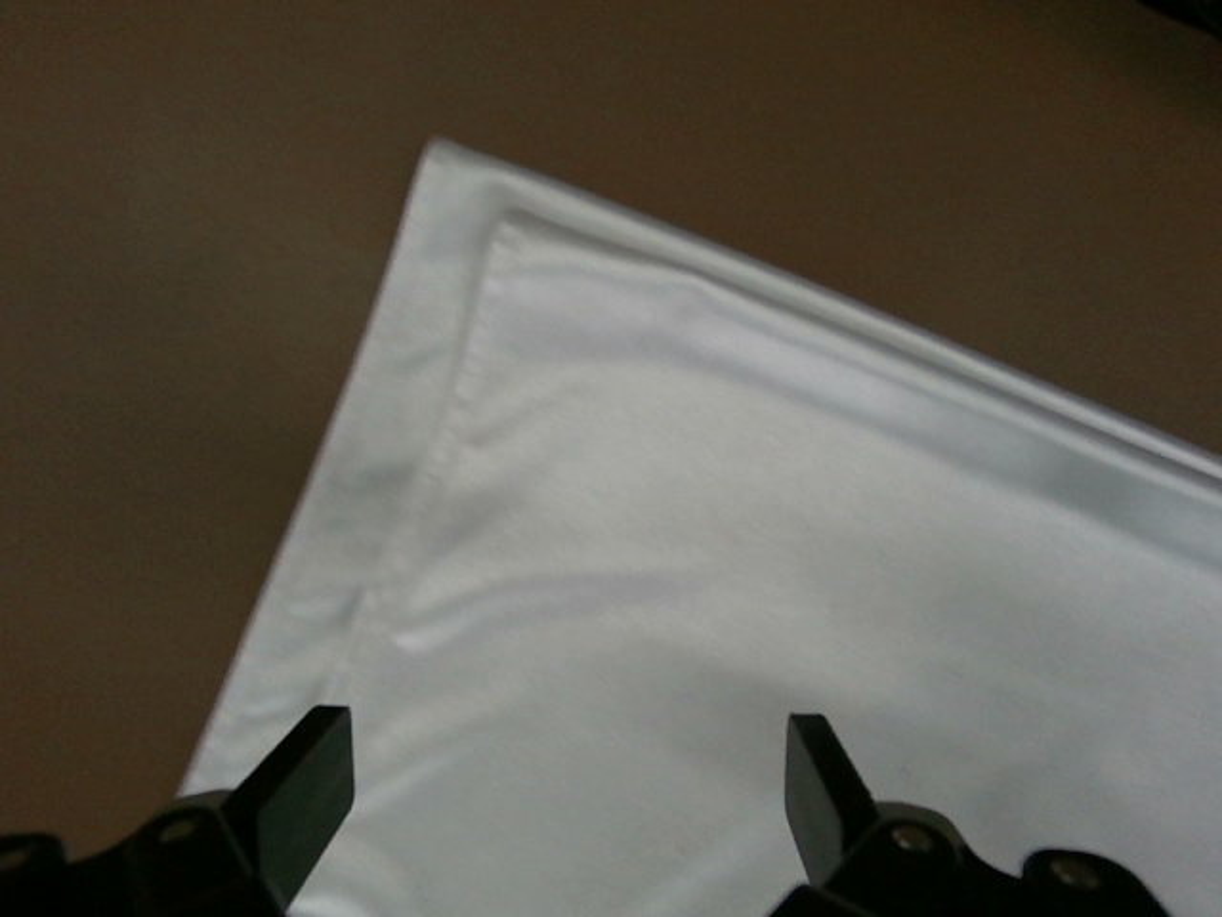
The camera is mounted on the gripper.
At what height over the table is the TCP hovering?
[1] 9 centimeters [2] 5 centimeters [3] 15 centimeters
3
